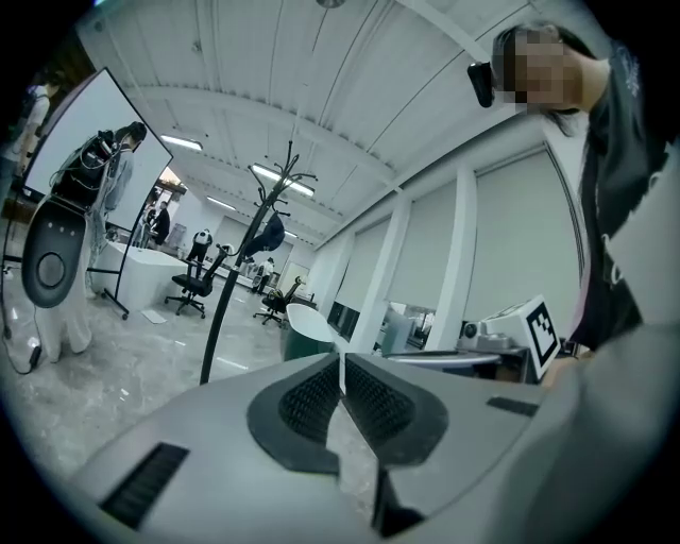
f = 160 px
- Depth check: is the surface at (289, 252) in front of the surface at (255, 317) from the camera's point of view? Write 1 for yes and 0 for no.
= 0
- Say the depth of the surface at (479, 239). Report lengths in meters. Just the number.
= 1.05
- From this vantage point, how far off is the surface at (327, 248) in meters? Just the number.
= 4.57
- Q: distance between the surface at (414, 141) and the surface at (479, 239) in meters? Just the number.
= 1.37
- Taking depth into account, what's the distance between the surface at (255, 317) and the surface at (389, 131) in meters? Just the number.
= 3.91
- Is the distance from the camera to the surface at (414, 141) greater than the distance to the surface at (247, 170)? Write 1 for yes and 0 for no.
= 0
